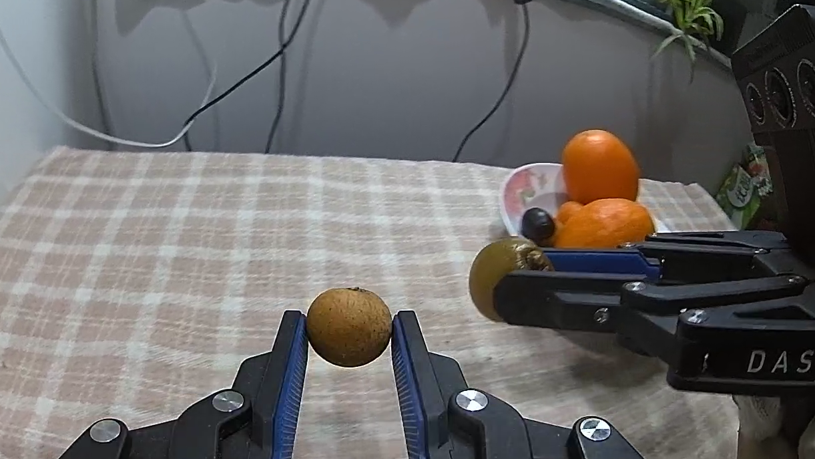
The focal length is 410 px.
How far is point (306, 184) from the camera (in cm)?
31.6
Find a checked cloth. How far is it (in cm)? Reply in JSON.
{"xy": [157, 255], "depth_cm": 24.5}
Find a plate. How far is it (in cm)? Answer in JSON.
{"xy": [530, 188], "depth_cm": 31.7}
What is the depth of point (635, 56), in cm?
46.8
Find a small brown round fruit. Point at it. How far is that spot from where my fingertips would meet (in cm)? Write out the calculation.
Where the fingertips would meet: at (349, 324), depth: about 13.1 cm
Small brown round fruit: at (348, 326), depth: about 10.8 cm
Ahead = object depth - fingertip depth = 10.8 - 13.1 = -2.3 cm
Right of the fingertips: about 0.0 cm
Down from the fingertips: about -0.5 cm
Total distance = sqrt(ahead^2 + right^2 + down^2) = sqrt((-2.3)^2 + 0.0^2 + (-0.5)^2) = 2.4 cm
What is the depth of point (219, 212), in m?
0.284
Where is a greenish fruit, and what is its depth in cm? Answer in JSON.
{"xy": [494, 275], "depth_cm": 13.8}
